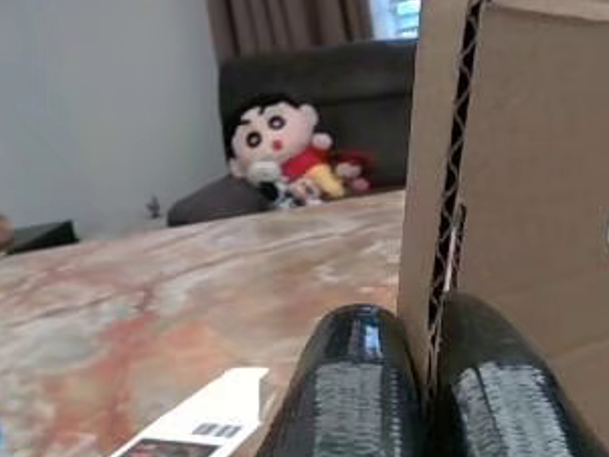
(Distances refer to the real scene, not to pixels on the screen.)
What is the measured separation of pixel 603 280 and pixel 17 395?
1.665ft

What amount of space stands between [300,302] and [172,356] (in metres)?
0.118

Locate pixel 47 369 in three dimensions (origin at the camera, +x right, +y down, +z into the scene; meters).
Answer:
(-0.196, 0.108, 0.637)

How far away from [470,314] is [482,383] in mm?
16

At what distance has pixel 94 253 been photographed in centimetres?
102.8

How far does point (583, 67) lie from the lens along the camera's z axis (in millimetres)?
150

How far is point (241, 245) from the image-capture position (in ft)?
2.968

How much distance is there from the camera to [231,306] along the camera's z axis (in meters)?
0.697

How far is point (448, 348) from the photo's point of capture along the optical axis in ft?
0.260

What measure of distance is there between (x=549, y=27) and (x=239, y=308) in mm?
566

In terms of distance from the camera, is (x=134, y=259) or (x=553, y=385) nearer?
(x=553, y=385)

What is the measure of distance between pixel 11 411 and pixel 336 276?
28.7 cm

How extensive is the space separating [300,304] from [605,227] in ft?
1.634

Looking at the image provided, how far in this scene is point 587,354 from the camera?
0.617 ft

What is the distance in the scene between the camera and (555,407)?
0.216 ft

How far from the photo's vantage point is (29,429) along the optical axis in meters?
0.527

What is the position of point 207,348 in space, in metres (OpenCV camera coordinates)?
(-0.071, 0.089, 0.606)

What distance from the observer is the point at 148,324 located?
69.3 cm

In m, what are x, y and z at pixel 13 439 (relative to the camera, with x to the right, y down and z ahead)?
(-0.182, 0.133, 0.518)
